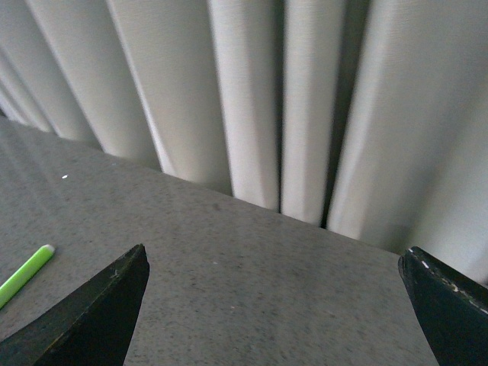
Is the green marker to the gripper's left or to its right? Left
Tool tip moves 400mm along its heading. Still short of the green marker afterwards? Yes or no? No
